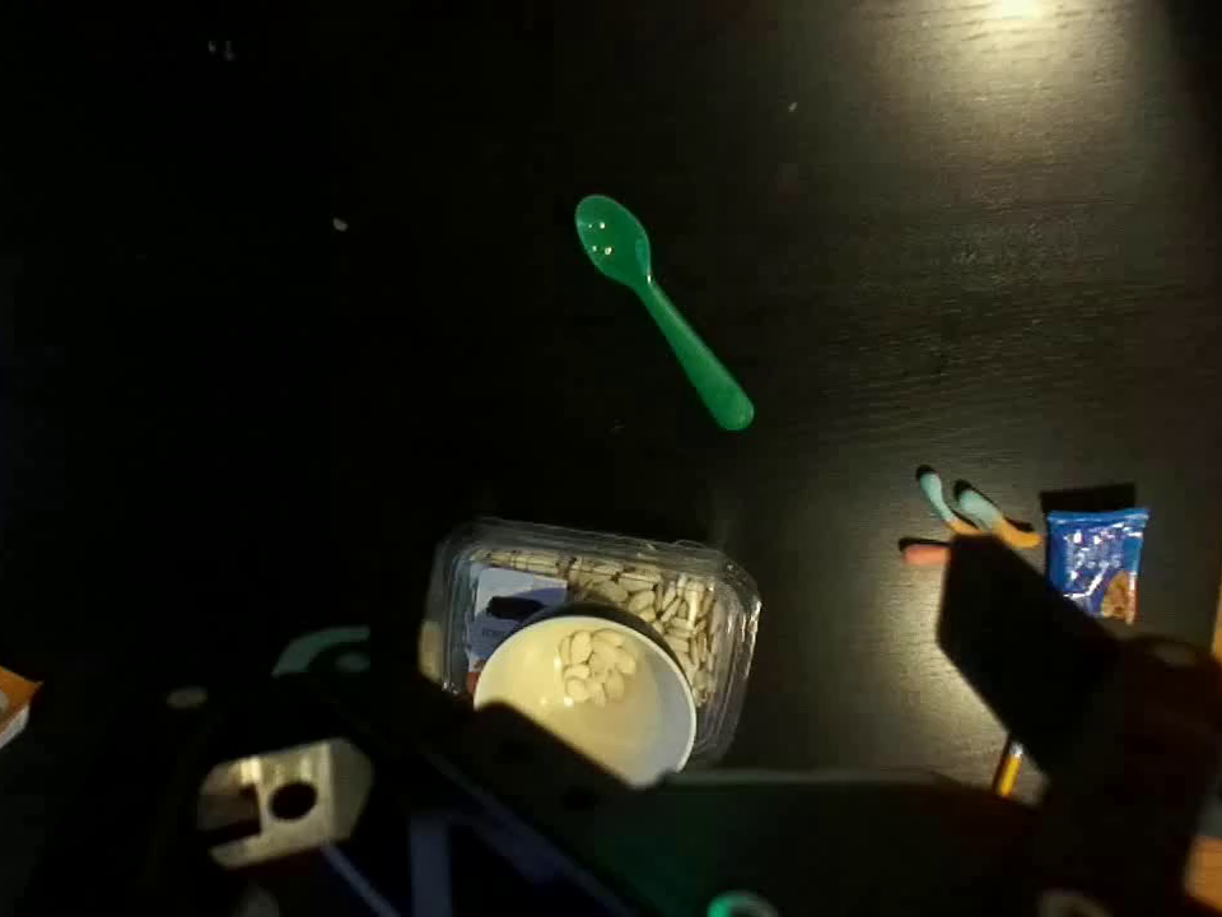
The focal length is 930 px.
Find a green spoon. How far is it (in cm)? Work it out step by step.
Position in the image: (606, 224)
Edges: (583, 199), (750, 422)
Size in pixels = √((750 - 583)² + (422 - 199)²) = 279 px
Real size ≈ 15.9 cm
Distance from the camera = focal length · real size / size in pixels = 930 · 15.9 / 279 = 53.0 cm
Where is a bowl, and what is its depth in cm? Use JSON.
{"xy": [578, 670], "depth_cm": 53.0}
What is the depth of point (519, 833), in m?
0.082
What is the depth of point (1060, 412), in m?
0.511
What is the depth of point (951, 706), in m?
0.581
